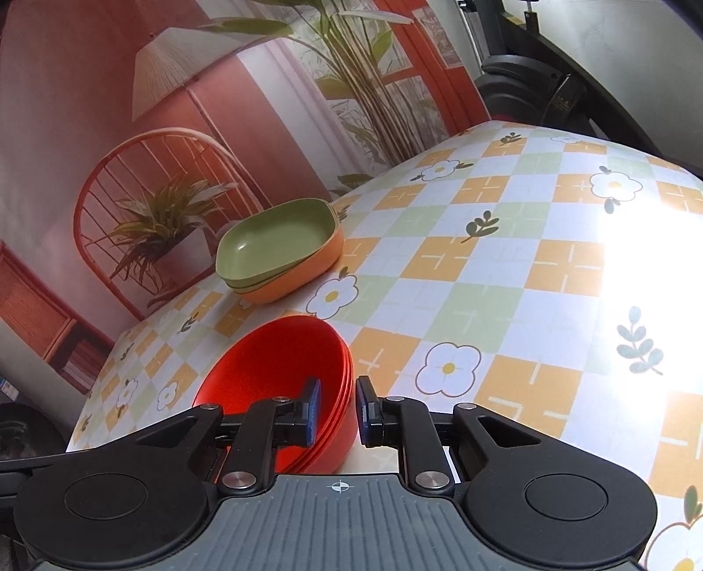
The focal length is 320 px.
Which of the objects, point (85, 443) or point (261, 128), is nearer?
point (85, 443)

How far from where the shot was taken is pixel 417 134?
59.1cm

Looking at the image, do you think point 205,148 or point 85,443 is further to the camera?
point 205,148

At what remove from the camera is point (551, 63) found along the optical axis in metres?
0.395

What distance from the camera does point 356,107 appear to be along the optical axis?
553 millimetres

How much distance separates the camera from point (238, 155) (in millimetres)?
567

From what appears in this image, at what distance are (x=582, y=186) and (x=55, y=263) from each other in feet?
3.070

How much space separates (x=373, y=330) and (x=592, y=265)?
0.177 m

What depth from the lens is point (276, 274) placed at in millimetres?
329

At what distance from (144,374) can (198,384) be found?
0.571 feet

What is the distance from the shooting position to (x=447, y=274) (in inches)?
9.98

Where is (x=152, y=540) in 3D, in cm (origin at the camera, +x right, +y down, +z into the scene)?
(-2.9, 3.7, 3.6)

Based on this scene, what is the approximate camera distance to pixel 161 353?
1.484 ft

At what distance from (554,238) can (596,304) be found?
0.076 m

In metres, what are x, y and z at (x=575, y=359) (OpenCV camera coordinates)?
(0.135, 0.030, 0.147)

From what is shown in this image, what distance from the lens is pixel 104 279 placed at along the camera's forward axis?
620 mm

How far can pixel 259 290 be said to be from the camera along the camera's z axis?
341 millimetres

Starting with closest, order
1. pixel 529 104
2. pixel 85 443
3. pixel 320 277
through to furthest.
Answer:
pixel 320 277 < pixel 85 443 < pixel 529 104

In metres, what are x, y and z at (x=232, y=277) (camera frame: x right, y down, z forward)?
(-0.120, -0.034, 0.368)

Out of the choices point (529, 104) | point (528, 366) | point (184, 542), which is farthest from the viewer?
point (529, 104)

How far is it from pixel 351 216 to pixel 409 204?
0.288 ft

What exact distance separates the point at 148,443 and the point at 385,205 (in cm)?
38.4

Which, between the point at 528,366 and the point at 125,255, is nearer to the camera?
the point at 528,366
